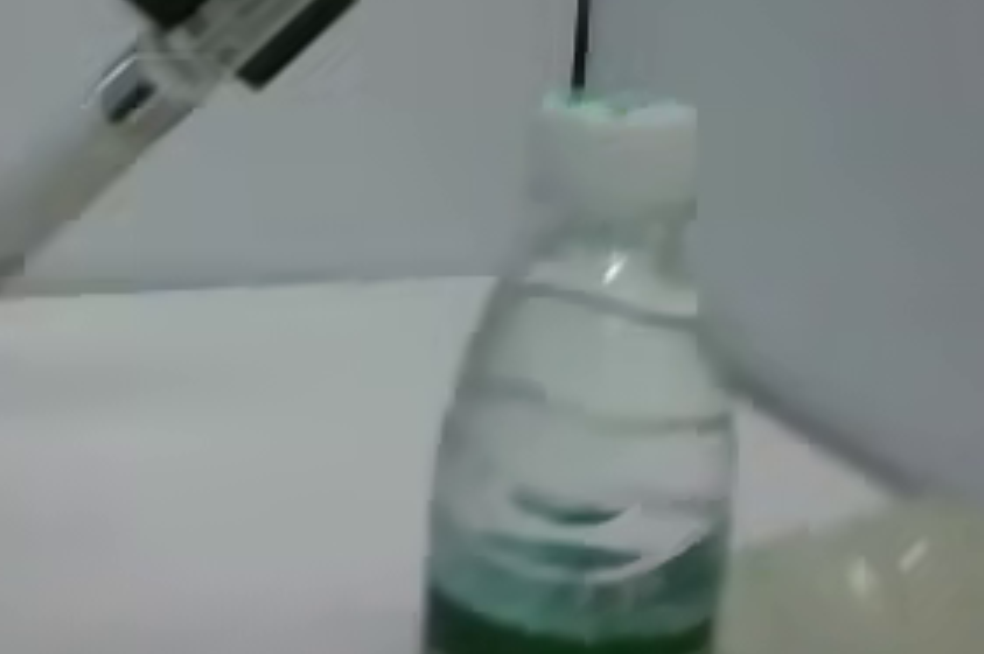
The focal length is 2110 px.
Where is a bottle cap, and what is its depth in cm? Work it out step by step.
Position in the image: (614, 159)
Opposite edges: (534, 157), (698, 157)
Span in the image = 698 - 534 = 164 px
Real span ~ 3.1 cm
Distance = focal length * real span / span in the image = 2110 * 3.1 / 164 = 39.9 cm
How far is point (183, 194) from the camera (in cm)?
88.2
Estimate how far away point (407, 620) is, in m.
0.591
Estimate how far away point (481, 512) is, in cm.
40.8
